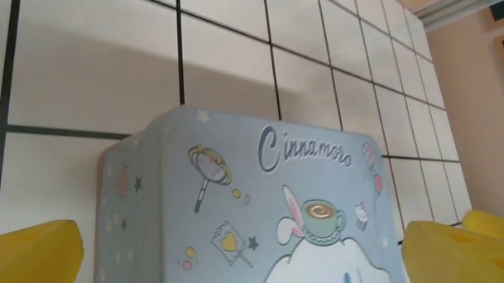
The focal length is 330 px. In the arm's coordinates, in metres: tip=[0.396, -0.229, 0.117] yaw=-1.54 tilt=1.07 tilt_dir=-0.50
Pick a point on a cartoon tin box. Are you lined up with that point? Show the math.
Cartoon tin box: pixel (231, 213)
Going straight down, the gripper lands at: (182, 239)
Error right in the picture ≈ 0.021 m
Error up in the picture ≈ 0.010 m
Picture right, in the arm's axes = (cos(yaw), sin(yaw)) = (cos(-1.54), sin(-1.54)) = (0.031, -1.000)
Picture up, in the arm's axes = (-sin(yaw), cos(yaw)) = (1.000, 0.031)
Move = error right × picture right + error up × picture up = 0.021 × (0.031, -1.000) + 0.010 × (1.000, 0.031) = (0.011, -0.021) m
New position = tip + move = (0.396, -0.229) + (0.011, -0.021) = (0.407, -0.250) m
Distance to move = √(0.011² + (-0.021)²) = 0.024 m
Lined up (within 0.02 m)? 0.024 ≥ 0.02, so no
